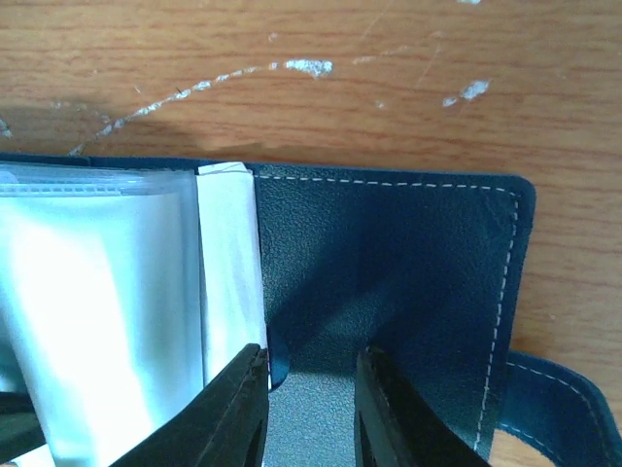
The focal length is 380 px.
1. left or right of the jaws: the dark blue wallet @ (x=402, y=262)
right
